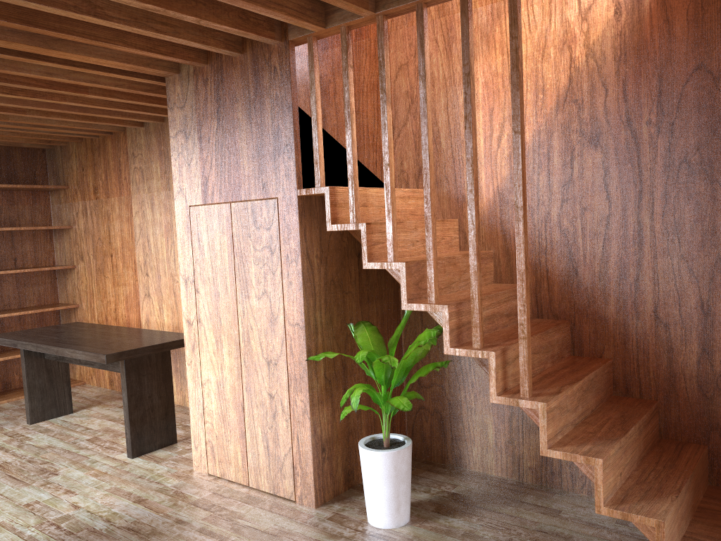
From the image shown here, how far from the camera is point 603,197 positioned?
116 inches

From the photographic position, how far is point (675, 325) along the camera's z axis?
2.81m

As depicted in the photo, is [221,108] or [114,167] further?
[114,167]

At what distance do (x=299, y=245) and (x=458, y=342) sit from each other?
0.93 meters

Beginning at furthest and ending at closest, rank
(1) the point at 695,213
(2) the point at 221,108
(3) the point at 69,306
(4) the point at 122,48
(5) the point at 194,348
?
(3) the point at 69,306 > (5) the point at 194,348 > (2) the point at 221,108 > (4) the point at 122,48 > (1) the point at 695,213

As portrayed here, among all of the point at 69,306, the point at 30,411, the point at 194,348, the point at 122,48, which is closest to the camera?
the point at 122,48

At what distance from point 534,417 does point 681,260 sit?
3.14 feet

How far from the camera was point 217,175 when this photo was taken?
3352 millimetres

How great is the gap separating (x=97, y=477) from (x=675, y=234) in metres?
3.39

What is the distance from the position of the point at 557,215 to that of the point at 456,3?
1.26 meters

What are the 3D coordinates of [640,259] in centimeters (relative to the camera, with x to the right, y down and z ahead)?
(124, -7, 287)

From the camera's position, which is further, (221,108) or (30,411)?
(30,411)

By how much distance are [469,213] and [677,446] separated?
1.43 meters

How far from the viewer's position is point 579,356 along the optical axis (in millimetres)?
3088

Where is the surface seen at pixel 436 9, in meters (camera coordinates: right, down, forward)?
(0.36, -1.44, 3.40)

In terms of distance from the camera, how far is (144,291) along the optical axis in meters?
5.33

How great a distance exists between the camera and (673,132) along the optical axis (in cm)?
274

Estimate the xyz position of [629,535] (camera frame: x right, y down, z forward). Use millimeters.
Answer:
(1129, 1139, 2720)

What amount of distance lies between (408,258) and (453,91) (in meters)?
1.03

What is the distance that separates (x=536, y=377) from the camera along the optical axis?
8.94ft

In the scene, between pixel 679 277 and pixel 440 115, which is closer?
pixel 679 277

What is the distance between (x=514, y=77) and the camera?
2333mm

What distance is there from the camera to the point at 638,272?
288 cm
